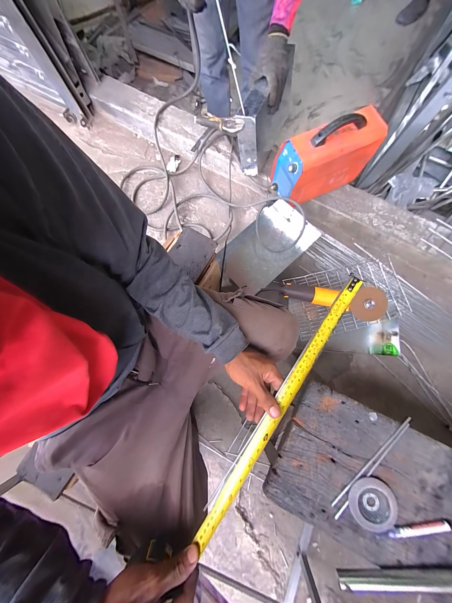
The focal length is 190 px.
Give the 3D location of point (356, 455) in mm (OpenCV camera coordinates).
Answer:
(259, 304, 376)

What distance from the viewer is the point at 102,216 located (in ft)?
0.676

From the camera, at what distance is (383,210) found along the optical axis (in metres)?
0.785

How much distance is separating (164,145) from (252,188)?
1.687 feet

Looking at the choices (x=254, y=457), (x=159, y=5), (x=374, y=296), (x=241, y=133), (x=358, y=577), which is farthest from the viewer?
(x=159, y=5)

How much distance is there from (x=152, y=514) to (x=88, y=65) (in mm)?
1679

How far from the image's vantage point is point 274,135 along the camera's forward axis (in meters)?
1.505

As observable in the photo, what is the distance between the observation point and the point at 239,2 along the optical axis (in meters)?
0.725

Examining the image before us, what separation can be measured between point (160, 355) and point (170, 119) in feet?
3.601

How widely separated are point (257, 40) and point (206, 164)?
0.498 m

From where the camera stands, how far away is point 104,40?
4.938 ft

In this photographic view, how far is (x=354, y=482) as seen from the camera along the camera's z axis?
362 mm

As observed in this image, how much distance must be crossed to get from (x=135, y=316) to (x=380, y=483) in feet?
1.823

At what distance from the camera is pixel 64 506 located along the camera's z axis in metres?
0.568

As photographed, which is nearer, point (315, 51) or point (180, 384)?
point (180, 384)

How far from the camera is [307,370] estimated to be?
313 mm

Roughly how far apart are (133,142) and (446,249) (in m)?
1.513

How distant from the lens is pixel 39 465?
32.5 cm

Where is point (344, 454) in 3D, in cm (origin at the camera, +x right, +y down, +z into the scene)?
(23.6, 30.3, 37.7)

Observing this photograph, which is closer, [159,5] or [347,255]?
[347,255]

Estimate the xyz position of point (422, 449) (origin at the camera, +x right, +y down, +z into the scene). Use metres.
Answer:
(0.380, 0.286, 0.368)

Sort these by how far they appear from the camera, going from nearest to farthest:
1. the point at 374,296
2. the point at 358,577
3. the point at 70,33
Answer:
the point at 358,577 < the point at 374,296 < the point at 70,33

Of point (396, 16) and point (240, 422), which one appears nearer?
point (240, 422)
